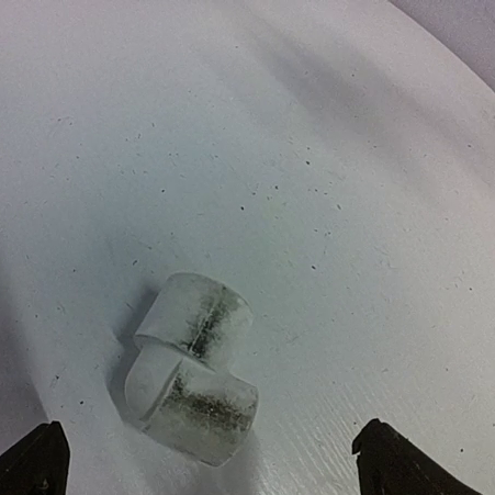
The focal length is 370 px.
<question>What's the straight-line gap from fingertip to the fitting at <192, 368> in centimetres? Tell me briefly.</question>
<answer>3.2 cm in a straight line.</answer>
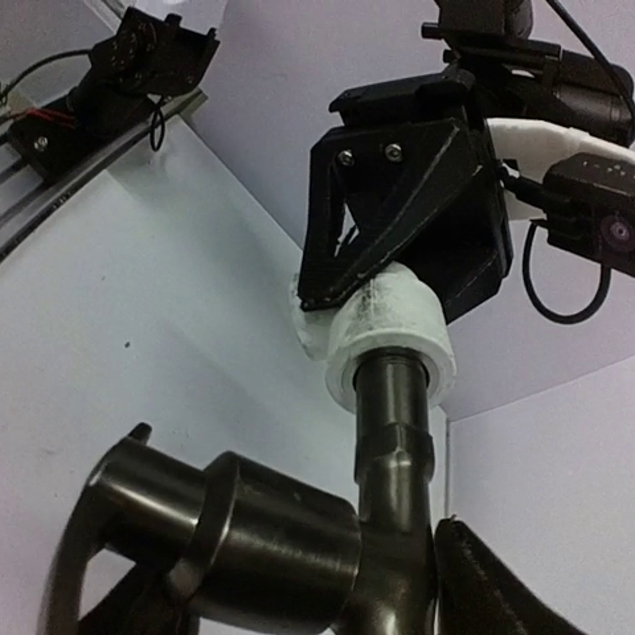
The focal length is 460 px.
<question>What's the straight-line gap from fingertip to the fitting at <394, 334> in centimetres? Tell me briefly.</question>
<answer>5.7 cm in a straight line.</answer>
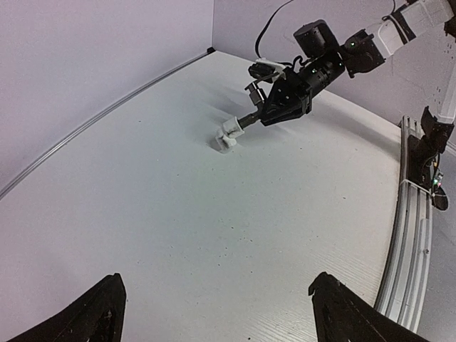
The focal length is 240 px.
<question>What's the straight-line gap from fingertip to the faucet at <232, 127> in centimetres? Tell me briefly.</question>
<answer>39.5 cm in a straight line.</answer>
